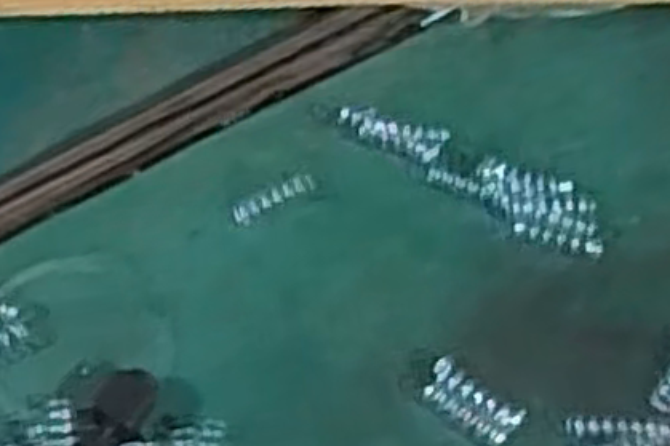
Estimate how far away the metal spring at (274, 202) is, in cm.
49.0
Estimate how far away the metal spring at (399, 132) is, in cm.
51.7
